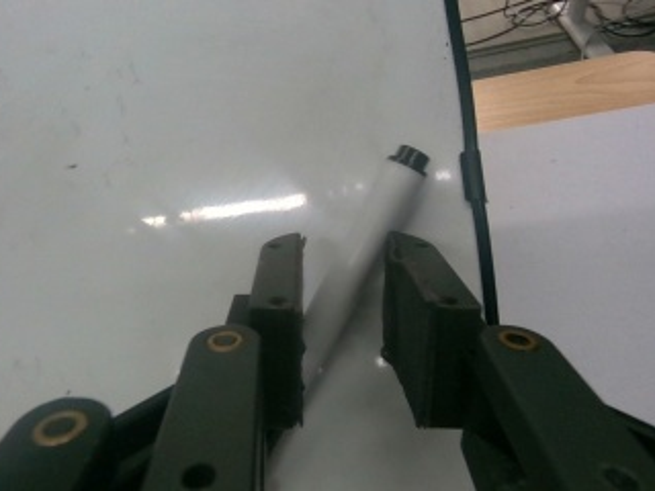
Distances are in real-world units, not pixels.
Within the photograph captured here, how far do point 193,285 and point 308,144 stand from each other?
50 millimetres

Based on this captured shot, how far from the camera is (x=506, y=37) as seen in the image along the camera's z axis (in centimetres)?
162.0

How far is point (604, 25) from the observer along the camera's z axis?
1530 mm

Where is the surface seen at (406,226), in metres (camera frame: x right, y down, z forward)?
(0.018, -0.004, 0.102)

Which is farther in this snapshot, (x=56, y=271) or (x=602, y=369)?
(x=602, y=369)

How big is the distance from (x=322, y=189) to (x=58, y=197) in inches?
3.18

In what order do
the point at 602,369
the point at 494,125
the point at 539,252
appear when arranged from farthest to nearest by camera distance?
1. the point at 494,125
2. the point at 539,252
3. the point at 602,369

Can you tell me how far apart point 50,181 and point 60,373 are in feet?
0.192

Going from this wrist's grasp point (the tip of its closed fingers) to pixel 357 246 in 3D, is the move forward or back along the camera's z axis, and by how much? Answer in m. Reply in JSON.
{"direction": "back", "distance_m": 0.019}

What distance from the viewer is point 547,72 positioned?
1.225 feet

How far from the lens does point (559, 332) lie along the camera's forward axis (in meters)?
0.212

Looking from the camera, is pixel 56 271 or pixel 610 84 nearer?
pixel 56 271

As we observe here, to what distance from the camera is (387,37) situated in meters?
0.116

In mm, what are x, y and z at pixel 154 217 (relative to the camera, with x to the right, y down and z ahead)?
(-50, -8, 125)

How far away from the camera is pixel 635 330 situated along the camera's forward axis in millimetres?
206

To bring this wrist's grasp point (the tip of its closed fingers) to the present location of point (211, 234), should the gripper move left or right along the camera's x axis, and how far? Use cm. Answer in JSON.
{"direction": "left", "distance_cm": 3.5}

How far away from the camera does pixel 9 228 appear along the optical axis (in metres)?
0.132

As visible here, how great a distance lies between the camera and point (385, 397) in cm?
11.6

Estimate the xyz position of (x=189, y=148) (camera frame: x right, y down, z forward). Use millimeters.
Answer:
(-39, -27, 123)

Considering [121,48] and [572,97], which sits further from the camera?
[572,97]

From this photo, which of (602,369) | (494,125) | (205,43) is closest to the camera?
(205,43)

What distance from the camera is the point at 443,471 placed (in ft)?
0.373

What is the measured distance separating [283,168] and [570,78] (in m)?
0.337

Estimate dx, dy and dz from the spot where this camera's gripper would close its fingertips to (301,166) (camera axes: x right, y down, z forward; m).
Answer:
(-0.010, -0.027, 0.006)

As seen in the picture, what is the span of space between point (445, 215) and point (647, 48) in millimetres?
1766

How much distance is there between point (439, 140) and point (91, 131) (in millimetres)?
99

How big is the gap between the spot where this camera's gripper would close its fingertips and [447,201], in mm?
32
